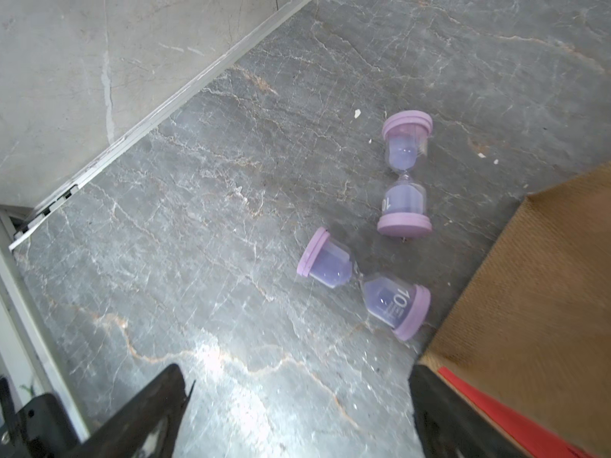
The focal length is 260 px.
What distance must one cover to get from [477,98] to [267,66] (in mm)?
234

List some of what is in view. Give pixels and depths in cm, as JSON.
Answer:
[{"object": "canvas bag", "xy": [581, 276], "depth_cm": 17.2}]

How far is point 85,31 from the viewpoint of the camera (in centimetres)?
25.0

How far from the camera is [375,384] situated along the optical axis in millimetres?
220

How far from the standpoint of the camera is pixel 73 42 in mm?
250

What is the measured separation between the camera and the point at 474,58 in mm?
283

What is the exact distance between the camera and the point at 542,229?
0.690 ft

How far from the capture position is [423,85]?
281 mm

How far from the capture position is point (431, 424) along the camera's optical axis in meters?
0.08

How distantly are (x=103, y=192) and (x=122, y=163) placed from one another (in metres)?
0.04

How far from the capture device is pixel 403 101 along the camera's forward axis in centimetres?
27.8

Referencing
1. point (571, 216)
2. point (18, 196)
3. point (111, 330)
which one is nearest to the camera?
point (571, 216)

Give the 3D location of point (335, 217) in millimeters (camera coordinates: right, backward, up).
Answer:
(29, -255, 11)

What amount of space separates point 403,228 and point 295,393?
16.1cm

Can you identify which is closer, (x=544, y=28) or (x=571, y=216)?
(x=571, y=216)

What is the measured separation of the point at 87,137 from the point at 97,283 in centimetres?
18.5

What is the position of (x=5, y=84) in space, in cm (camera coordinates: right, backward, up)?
(-28.6, -23.9, 12.8)

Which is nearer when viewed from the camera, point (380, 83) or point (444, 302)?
point (444, 302)
